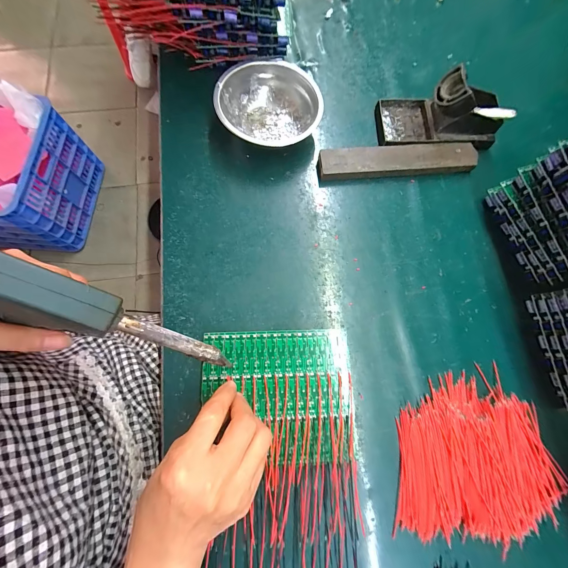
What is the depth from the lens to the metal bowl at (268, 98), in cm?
34.4
